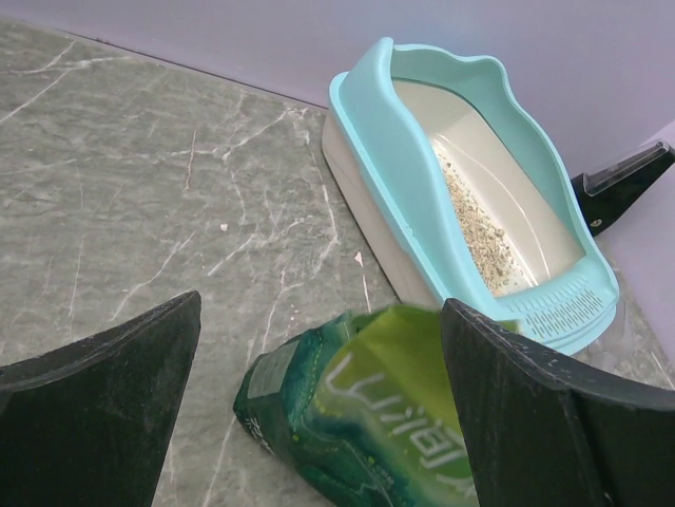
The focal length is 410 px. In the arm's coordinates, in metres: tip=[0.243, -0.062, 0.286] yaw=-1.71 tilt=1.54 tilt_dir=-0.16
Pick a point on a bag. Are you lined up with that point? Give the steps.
Bag: pixel (350, 404)
Where the gripper would land if lowered straight down: (195, 456)
Error right in the image ~ 0.066 m
Error up in the image ~ 0.005 m
Image right, in the arm's axes = (cos(yaw), sin(yaw)) = (cos(-1.71), sin(-1.71)) = (-0.139, -0.990)
Image up, in the arm's axes = (-sin(yaw), cos(yaw)) = (0.990, -0.139)
Move = error right * image right + error up * image up = 0.066 * (-0.139, -0.990) + 0.005 * (0.990, -0.139) = (-0.004, -0.066) m
Target = tip + move = (0.243, -0.062) + (-0.004, -0.066) = (0.239, -0.128) m
Length of the move = sqrt((-0.004)**2 + (-0.066)**2) = 0.066 m
Lined up (within 0.02 m)? 0.066 >= 0.02, so no
